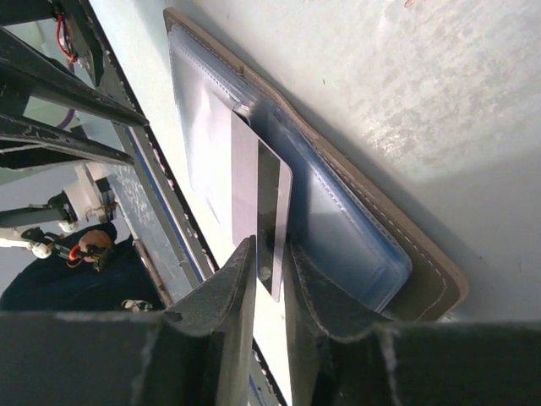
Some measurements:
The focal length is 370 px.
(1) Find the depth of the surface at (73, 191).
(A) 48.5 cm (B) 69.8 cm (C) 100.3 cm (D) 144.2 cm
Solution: C
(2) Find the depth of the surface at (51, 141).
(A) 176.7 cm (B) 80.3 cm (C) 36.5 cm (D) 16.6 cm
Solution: D
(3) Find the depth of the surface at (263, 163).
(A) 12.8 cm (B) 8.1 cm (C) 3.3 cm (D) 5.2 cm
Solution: A
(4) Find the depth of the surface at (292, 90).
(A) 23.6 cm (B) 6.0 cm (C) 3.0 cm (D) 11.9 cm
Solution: D
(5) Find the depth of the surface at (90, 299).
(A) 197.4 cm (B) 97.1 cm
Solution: B
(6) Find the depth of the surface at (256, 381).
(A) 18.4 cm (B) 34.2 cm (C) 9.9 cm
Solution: B
